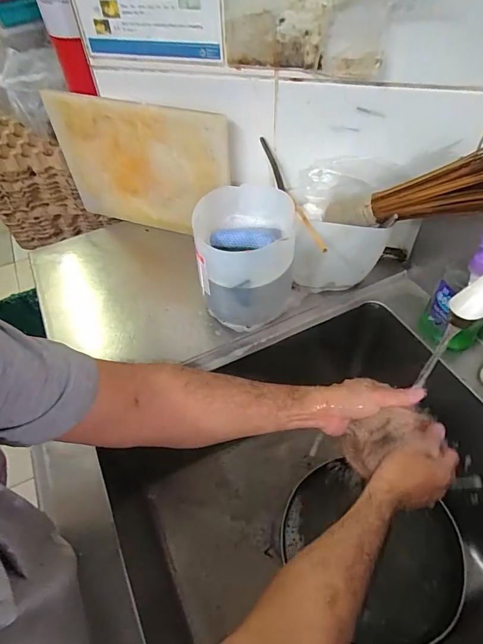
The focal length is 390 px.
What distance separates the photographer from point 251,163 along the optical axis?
68.1 centimetres

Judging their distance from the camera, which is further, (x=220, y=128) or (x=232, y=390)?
(x=220, y=128)

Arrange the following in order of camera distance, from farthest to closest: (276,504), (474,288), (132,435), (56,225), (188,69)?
(56,225)
(276,504)
(188,69)
(132,435)
(474,288)

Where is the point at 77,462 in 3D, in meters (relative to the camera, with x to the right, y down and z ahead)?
(-0.224, 0.192, 0.537)

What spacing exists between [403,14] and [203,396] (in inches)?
20.33

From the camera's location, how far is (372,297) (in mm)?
702

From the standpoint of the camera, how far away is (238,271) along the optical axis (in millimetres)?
542

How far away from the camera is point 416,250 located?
0.67 m

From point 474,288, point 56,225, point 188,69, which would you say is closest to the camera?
point 474,288

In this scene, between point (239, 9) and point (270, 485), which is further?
point (270, 485)

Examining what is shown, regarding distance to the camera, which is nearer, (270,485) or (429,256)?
(429,256)

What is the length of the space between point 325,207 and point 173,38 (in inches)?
13.50

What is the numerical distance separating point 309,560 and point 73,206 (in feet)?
2.93

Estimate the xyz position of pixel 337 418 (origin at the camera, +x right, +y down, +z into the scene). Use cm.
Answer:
(11.5, 11.5, 47.1)

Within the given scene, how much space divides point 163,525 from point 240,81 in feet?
2.56

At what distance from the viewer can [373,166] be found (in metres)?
0.60

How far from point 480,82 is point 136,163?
1.811 ft

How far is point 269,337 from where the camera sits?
25.28 inches

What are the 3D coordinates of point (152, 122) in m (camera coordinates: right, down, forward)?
(-0.145, -0.326, 0.642)

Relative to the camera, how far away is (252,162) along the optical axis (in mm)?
679

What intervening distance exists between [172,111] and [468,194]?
0.45 metres

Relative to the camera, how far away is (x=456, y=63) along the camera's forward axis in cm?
50.4

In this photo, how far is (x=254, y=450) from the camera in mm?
821
